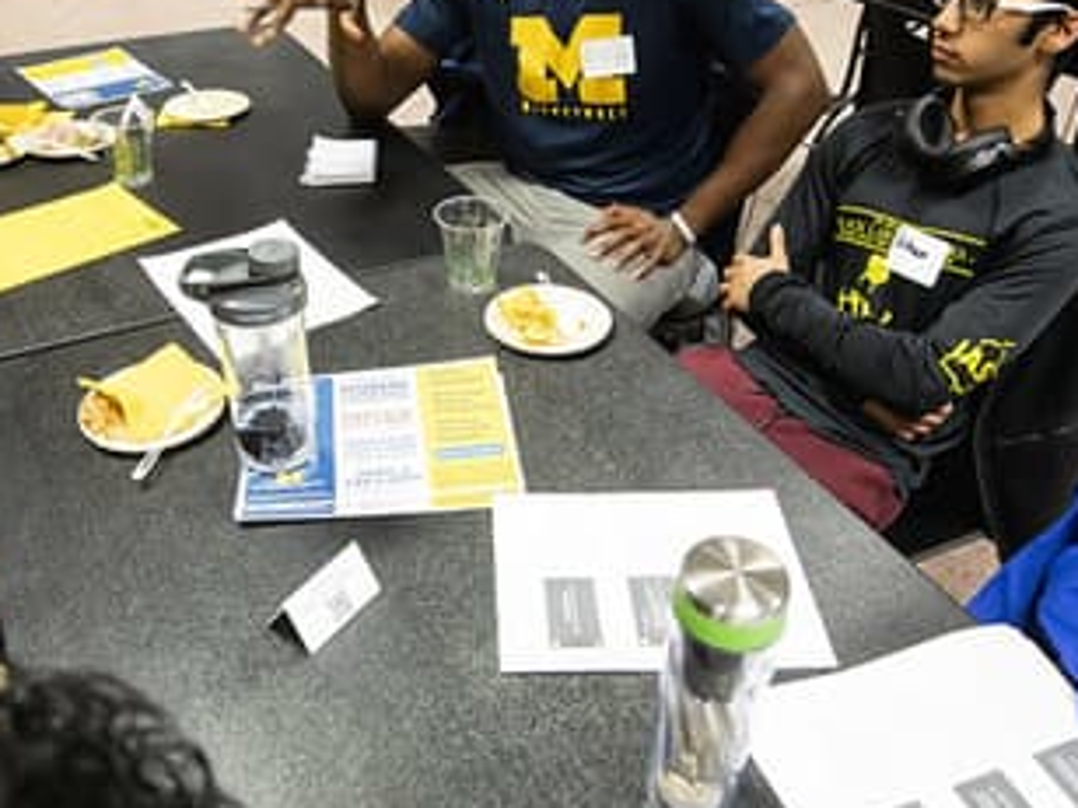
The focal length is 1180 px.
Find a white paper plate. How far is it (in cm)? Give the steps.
Position in the image: (145, 445)
Opposite edges: (82, 435), (218, 421)
Size in the image = sqrt((218 - 82)^2 + (435 - 421)^2) = 137 px
Real size ≈ 12.8 cm
Distance = focal length * real size / size in the image = 1180 * 12.8 / 137 = 110.2 cm
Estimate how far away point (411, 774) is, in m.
0.815
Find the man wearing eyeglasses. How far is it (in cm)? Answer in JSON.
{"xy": [932, 218], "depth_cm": 139.9}
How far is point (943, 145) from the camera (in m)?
1.385
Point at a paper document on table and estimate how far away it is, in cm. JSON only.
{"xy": [950, 785], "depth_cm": 80.9}
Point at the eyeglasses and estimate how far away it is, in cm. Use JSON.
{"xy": [985, 1], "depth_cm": 139.3}
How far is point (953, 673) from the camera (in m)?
0.872
